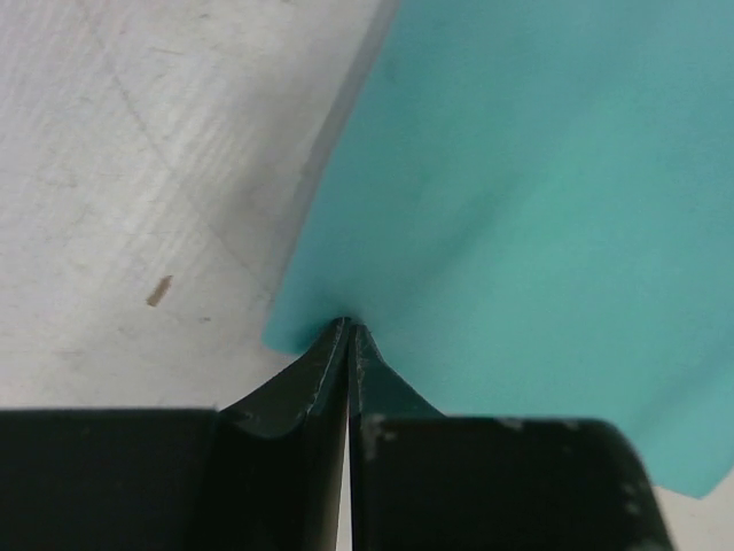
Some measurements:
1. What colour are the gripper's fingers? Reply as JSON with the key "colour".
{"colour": "black"}
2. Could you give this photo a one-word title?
Pinch
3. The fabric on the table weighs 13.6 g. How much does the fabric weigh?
The fabric weighs 13.6 g.
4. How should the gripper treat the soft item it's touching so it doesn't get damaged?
Pinch it gently near the corner and lift slowly so the fabric doesn't snag or tear.
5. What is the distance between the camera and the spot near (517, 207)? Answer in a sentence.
The estimated depth of the spot near (517, 207) from the camera is 15 cm.
